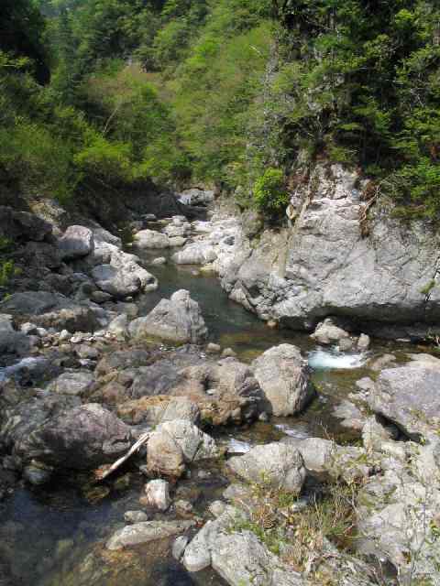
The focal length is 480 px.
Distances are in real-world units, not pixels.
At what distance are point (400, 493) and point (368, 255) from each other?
8583 mm

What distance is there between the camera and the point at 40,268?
17734mm

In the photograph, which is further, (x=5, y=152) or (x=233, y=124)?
(x=233, y=124)

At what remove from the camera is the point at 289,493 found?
7.37 metres

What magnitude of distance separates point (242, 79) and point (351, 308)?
2610 cm

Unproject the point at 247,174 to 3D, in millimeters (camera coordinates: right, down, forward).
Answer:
(1067, -4683, 19047)

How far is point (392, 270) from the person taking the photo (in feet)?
46.0

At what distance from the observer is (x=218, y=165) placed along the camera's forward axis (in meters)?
36.5

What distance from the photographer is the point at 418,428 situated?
8570 mm

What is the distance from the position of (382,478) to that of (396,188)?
9.42 meters

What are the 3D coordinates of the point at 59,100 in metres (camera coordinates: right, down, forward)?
(-10.94, -13.13, 32.84)

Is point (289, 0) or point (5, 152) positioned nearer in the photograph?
point (289, 0)

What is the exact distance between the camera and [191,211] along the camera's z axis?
121 ft

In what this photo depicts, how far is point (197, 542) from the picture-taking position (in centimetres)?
639

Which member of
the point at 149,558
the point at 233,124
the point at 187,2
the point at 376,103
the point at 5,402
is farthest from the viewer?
the point at 187,2

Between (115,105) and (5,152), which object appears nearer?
(5,152)

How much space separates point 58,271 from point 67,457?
38.8 ft

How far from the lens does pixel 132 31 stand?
66.9m

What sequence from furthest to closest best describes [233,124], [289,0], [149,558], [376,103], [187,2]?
1. [187,2]
2. [233,124]
3. [289,0]
4. [376,103]
5. [149,558]

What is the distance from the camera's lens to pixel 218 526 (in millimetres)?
6391

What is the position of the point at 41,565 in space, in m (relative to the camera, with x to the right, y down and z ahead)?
(-2.31, 3.54, 6.26)

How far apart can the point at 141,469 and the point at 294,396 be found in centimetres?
392

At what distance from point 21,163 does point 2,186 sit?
62.8 inches
